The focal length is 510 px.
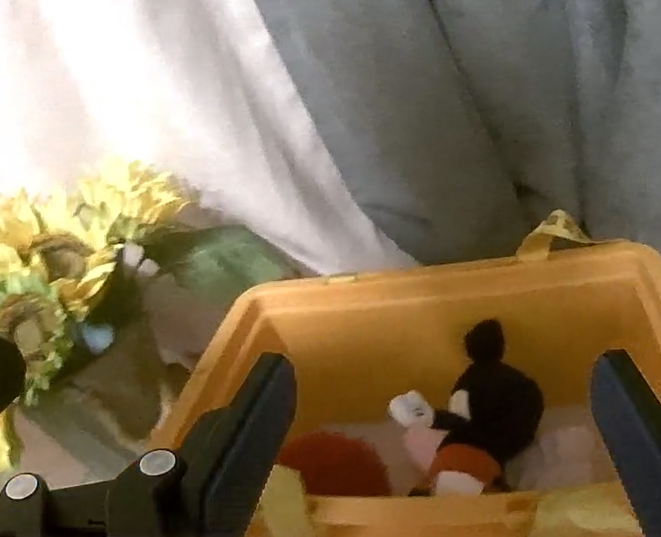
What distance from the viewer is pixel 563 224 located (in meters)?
0.293

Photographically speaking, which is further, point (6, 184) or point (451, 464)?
point (6, 184)

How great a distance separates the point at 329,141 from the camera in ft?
1.392

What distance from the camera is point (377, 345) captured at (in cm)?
36.1

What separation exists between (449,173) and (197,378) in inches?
8.36

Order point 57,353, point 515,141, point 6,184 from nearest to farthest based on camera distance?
1. point 57,353
2. point 515,141
3. point 6,184

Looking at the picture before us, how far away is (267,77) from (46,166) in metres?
0.211

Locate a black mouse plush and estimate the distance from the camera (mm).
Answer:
(493, 398), 285 mm

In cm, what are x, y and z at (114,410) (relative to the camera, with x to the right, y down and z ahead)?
(-15.4, 9.9, 32.9)

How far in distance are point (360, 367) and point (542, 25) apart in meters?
0.268

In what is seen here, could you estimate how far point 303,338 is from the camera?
0.375m

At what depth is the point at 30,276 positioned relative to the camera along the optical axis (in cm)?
26.5

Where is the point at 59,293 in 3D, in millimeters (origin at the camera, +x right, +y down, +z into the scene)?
(-155, 17, 263)

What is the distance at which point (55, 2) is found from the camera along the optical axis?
33.6 cm

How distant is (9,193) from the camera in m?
0.400

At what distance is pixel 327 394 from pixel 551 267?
200mm

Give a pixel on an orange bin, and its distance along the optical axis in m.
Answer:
[435, 306], 0.333 m

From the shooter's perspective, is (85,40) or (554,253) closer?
(554,253)

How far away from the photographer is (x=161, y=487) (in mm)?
76
